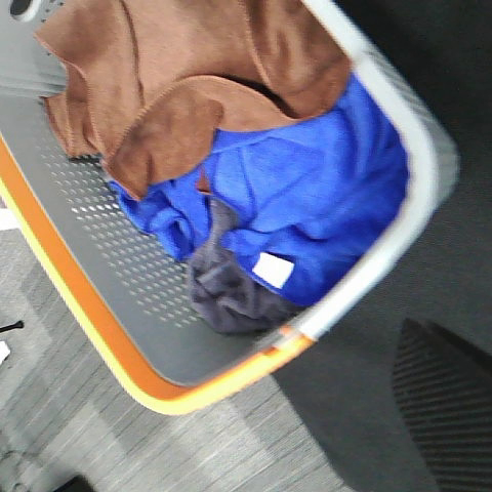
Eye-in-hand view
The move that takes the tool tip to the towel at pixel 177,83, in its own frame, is 0.3 inches left, 1.4 inches up and 11.9 inches forward.
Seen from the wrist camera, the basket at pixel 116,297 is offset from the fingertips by 2.3 inches left.
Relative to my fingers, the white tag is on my right.
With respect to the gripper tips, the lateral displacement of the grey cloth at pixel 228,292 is 1.3 inches right.
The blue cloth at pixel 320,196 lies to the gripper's right.
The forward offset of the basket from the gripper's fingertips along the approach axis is 9.8 inches.
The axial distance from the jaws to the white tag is 10.4 inches.
